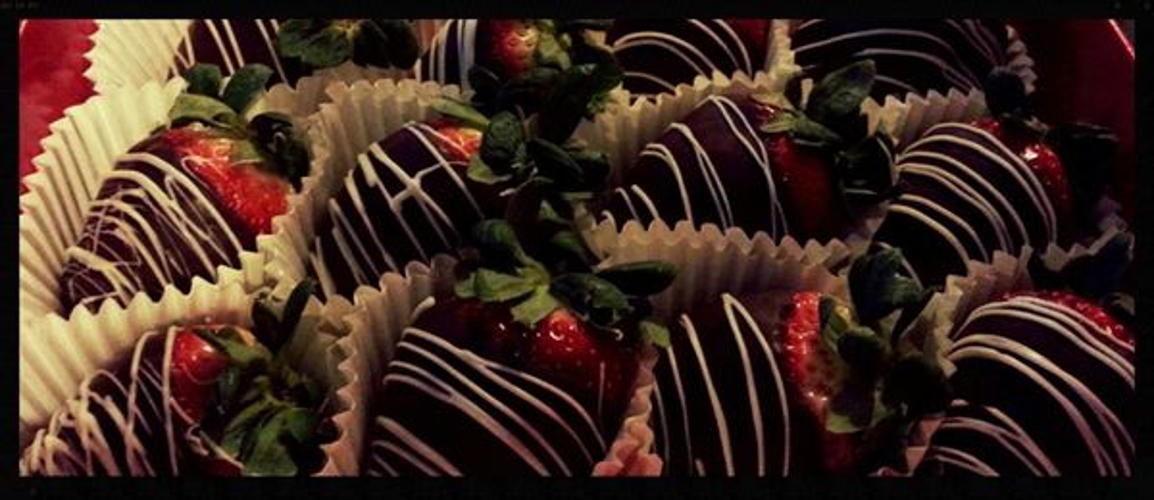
Distance of the strawberry calyx at pixel x=564, y=289 from the lens? Measure in centimetres. Leave out the unit.
31.7
If you stretched a string from the strawberry calyx at pixel x=564, y=289 straight to the chocolate covered strawberry at pixel x=516, y=362, how long would it be? Measure in centimetres. Leave out the unit.
1.4
How far do you reckon the white paper cupcake liner at pixel x=758, y=272 is from the fluted paper cup at pixel x=197, y=306? Measure in centimetres. Leave out the unit.
9.7
What is the depth value of the chocolate covered strawberry at pixel x=516, y=362? Measure in centimetres. Leave out the unit.
31.9
depth of the fluted paper cup at pixel x=197, y=306
Measure in centimetres. Leave out the unit.
33.8
The white paper cupcake liner at pixel x=758, y=272 is how far from the camera? Measure in centimetres. Leave out the unit.
34.9
